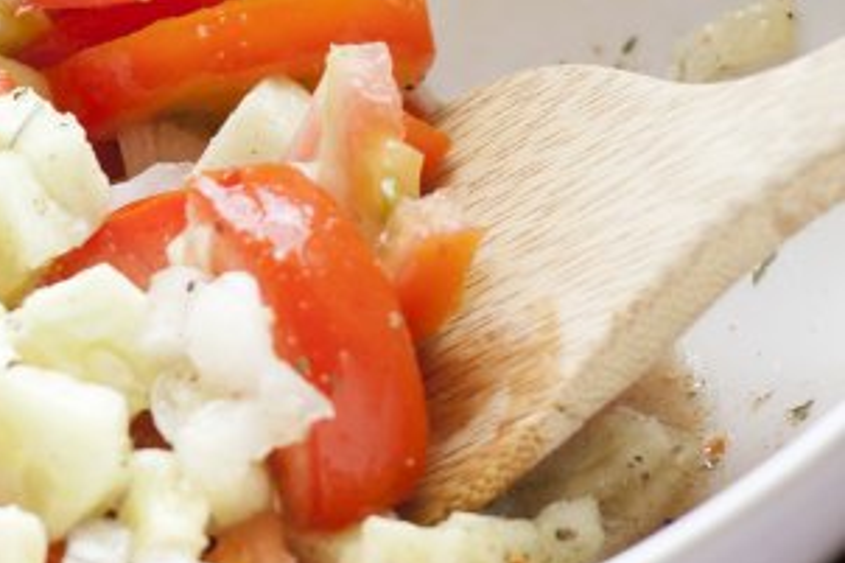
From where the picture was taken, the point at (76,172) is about 490 mm away.
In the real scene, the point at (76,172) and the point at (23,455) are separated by 52 mm, point to point.
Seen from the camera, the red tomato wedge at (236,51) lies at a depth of 511 mm.
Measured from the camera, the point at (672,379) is 503 mm away.
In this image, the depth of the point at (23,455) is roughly 450 mm.
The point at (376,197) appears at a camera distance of 486 mm.
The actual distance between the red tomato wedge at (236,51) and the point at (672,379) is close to 70 mm.
